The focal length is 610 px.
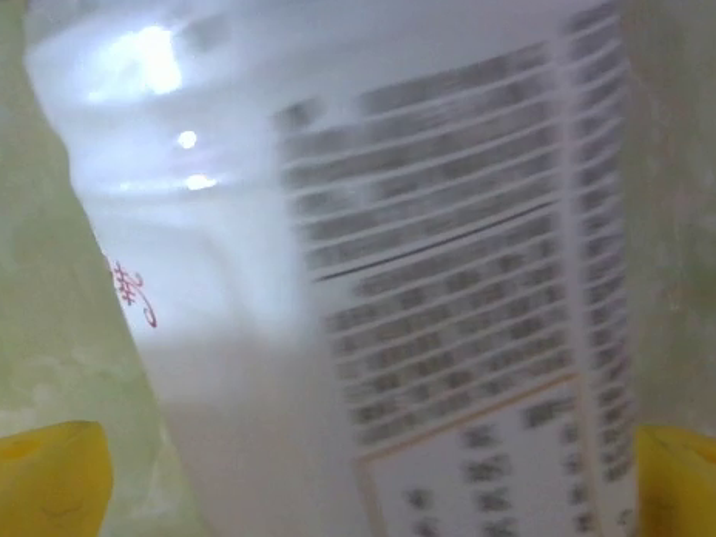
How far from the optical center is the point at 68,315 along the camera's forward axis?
107 millimetres

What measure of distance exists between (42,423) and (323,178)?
88 millimetres

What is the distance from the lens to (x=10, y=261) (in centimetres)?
10.2

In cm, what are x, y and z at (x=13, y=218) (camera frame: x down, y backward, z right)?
(-0.8, -10.0, -5.8)

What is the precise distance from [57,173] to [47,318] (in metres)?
0.03

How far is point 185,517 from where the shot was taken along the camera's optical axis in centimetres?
12.5

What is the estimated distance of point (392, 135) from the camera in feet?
0.17

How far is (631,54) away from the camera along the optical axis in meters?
0.13

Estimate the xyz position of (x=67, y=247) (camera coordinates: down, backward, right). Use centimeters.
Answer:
(-0.4, -10.4, -5.0)

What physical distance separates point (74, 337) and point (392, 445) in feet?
0.24

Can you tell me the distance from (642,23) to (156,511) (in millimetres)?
147

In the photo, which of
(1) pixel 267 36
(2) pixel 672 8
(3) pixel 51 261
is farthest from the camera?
(2) pixel 672 8

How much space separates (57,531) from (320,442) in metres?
0.05

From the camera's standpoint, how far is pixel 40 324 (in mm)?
106

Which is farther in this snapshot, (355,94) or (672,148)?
(672,148)

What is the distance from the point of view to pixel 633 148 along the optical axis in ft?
0.46

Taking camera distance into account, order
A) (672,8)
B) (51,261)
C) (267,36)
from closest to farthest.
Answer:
1. (267,36)
2. (51,261)
3. (672,8)

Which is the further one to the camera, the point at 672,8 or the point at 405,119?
the point at 672,8

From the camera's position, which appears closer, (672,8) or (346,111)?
(346,111)

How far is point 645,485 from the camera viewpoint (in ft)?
0.29

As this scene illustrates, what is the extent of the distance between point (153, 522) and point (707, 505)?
0.322ft

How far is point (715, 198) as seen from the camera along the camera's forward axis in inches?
6.05

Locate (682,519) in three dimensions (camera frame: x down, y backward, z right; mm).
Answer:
(32, -78, 41)
